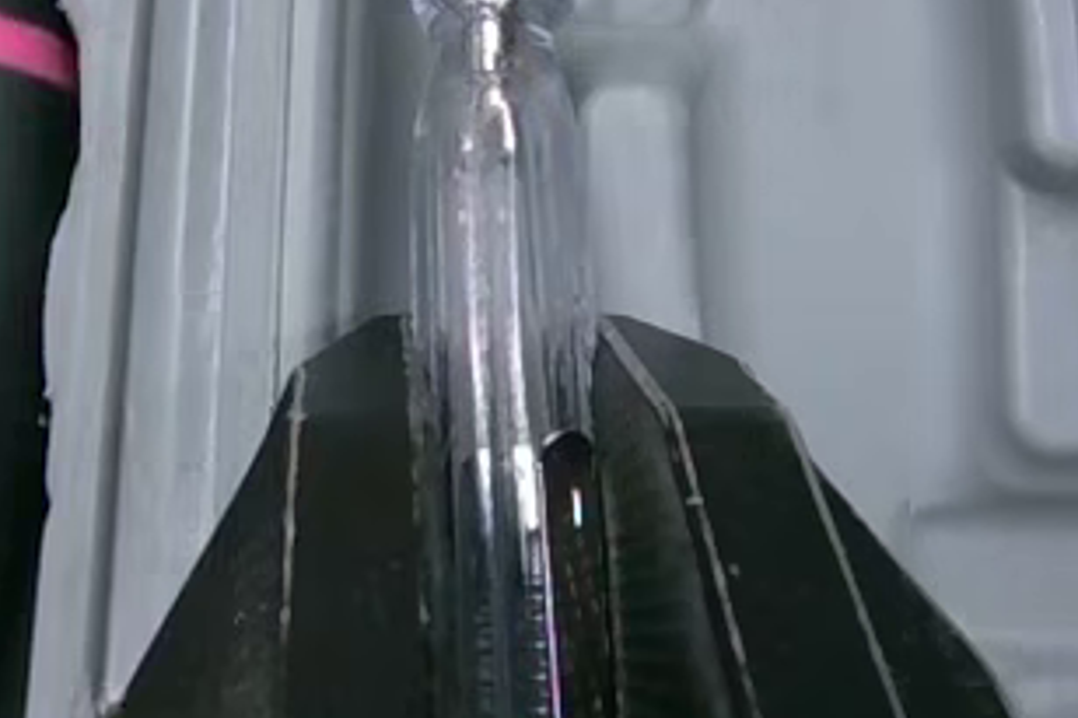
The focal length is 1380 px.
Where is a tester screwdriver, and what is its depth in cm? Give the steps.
Location: (491, 117)
Edges: (409, 204), (581, 193)
Apparent span = √((581 − 409)² + (204 − 193)²) = 172 px
Actual span ≈ 1.2 cm
Depth = focal length × actual span / apparent span = 1380 × 1.2 / 172 = 9.6 cm
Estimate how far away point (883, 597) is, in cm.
6.6
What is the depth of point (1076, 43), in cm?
11.0
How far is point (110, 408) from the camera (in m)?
0.094
